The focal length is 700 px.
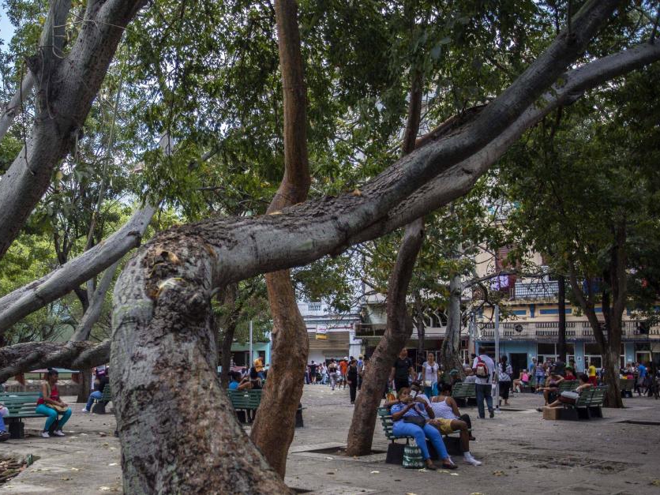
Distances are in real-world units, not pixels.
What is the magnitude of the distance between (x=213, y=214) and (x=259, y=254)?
11.6 metres

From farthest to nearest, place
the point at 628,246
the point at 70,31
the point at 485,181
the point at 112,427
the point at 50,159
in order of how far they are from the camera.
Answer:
the point at 628,246 > the point at 112,427 > the point at 485,181 > the point at 70,31 > the point at 50,159

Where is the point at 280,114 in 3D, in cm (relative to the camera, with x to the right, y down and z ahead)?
(-70, -190, 994)

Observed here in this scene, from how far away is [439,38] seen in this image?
6369mm

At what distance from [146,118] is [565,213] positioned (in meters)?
6.57

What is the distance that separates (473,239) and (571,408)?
21.5ft

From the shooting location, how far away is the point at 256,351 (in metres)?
55.3

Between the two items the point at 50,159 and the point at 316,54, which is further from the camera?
the point at 316,54

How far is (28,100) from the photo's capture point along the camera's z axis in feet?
39.9

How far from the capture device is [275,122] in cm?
980

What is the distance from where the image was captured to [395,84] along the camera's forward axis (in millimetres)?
7761

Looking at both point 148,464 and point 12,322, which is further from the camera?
point 12,322

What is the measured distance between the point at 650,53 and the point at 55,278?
8.17 metres

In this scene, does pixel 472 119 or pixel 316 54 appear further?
pixel 316 54

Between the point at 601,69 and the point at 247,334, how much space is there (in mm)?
40879

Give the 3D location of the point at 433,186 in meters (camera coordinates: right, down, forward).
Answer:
(0.85, -0.50, 5.81)

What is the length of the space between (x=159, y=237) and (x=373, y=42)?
6352mm

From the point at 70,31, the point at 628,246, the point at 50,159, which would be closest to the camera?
the point at 50,159

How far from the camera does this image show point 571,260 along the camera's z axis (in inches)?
510

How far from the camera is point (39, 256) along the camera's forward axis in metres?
25.3

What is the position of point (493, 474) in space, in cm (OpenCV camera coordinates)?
(214, 298, 923)

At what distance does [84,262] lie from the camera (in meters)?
10.2

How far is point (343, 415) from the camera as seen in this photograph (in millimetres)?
19549
